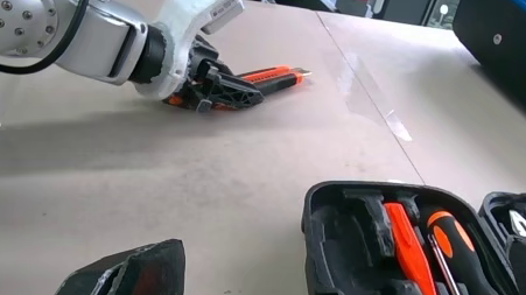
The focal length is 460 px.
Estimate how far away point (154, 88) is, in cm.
38.1
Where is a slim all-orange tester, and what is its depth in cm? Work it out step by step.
Pixel: (405, 255)
Endpoints: (400, 268), (426, 258)
Size in the image = sqrt((426 - 400)^2 + (268 - 258)^2) = 28 px
Real size ≈ 2.0 cm
Depth = focal length * real size / size in the image = 460 * 2.0 / 28 = 32.9 cm
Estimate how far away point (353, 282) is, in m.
0.30
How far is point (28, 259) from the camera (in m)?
0.28
